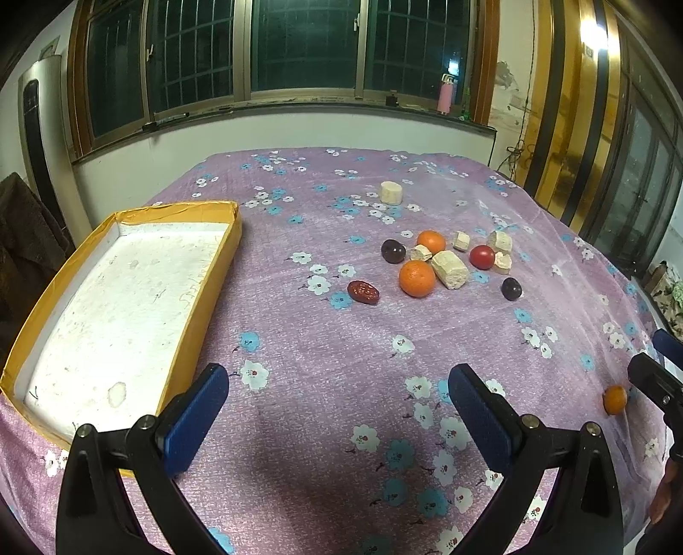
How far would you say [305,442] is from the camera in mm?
145

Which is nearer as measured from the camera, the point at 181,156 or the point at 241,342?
the point at 241,342

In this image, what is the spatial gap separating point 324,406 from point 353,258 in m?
0.167

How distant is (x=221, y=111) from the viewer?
99.6 centimetres

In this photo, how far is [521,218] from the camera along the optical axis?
404 millimetres

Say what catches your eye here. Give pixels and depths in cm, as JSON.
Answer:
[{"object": "purple flowered cloth", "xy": [325, 342], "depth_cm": 20.4}, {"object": "yellow tray", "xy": [214, 273], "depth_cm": 21.0}, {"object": "red date", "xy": [363, 291], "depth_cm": 23.2}, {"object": "red tomato", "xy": [481, 256], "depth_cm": 27.3}]

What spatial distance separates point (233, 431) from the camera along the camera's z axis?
145mm

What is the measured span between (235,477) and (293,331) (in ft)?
0.403

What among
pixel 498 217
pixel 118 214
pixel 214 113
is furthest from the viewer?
pixel 214 113

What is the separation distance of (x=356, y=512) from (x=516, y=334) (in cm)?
21.0

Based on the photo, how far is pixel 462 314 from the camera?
23.0 cm

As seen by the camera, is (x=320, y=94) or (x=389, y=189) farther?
(x=320, y=94)

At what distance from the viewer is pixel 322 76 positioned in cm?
103.6

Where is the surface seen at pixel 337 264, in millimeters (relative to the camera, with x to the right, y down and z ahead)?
(-1, -25, 277)

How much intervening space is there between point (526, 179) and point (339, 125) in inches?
43.18

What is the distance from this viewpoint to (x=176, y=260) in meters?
0.266

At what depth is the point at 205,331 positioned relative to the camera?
19.3 cm

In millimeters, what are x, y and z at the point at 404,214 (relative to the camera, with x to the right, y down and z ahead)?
(97, -109, 369)
